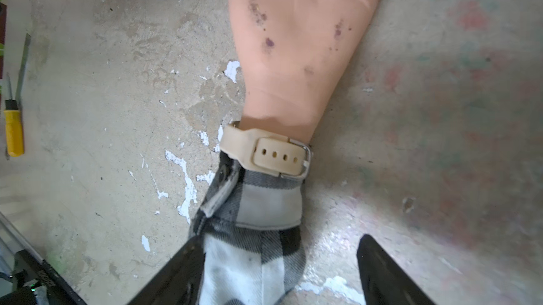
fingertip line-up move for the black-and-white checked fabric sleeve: left: 1.7 centimeters, up: 0.0 centimeters
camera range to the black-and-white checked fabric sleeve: 10.9 centimeters
